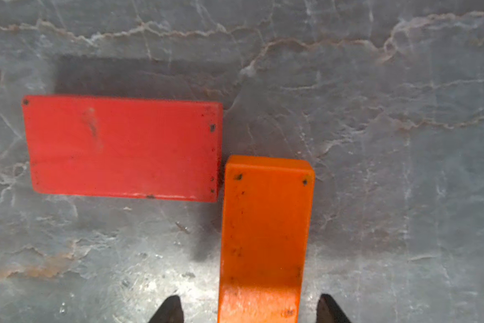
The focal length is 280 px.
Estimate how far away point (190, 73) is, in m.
0.10
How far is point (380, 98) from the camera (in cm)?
9.9
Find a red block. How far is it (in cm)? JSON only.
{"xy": [121, 148], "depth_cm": 9.0}
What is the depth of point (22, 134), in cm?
10.3
